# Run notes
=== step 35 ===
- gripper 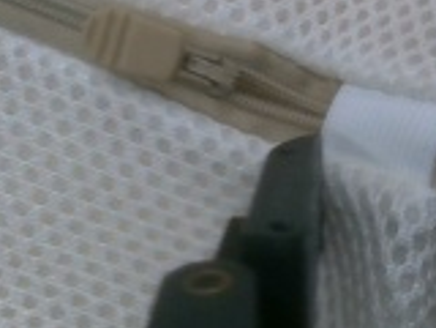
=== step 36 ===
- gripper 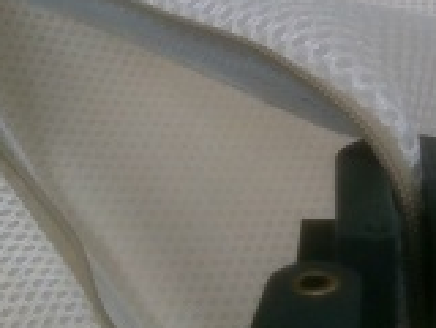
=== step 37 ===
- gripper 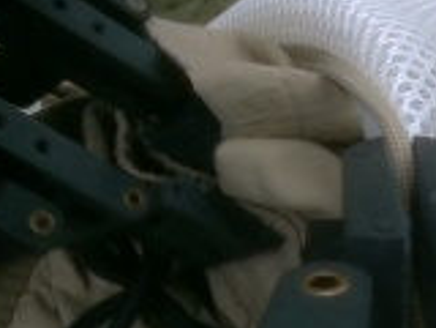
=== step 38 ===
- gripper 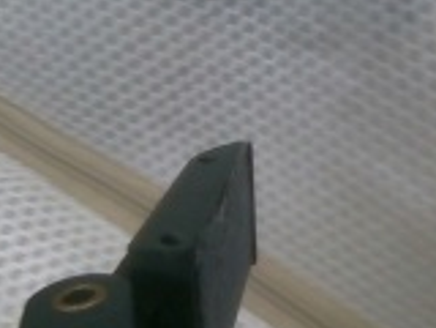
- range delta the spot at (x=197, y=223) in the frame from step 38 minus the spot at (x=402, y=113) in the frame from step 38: -9.4 cm
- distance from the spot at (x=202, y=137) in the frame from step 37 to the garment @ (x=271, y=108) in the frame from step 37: 4.3 cm
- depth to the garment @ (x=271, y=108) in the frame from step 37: 11.9 cm
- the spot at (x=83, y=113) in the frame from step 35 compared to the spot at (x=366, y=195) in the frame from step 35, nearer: the spot at (x=366, y=195) in the frame from step 35
